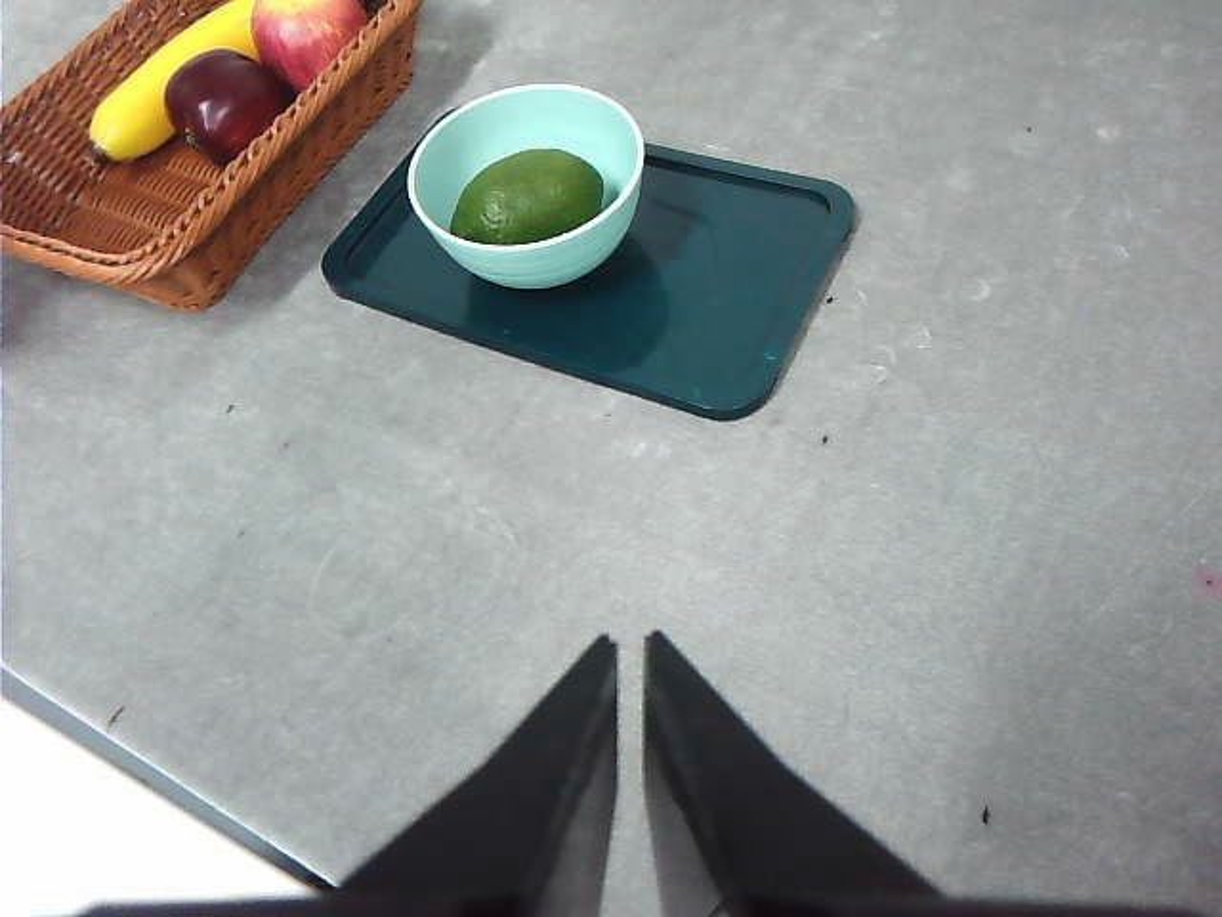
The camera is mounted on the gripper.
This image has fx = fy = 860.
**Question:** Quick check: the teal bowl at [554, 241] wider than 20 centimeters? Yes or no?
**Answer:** no

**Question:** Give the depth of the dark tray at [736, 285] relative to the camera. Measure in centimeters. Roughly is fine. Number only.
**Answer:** 45

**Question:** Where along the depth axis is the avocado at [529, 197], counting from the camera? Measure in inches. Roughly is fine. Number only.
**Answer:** 17

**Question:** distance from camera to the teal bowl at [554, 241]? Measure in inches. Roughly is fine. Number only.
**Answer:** 16

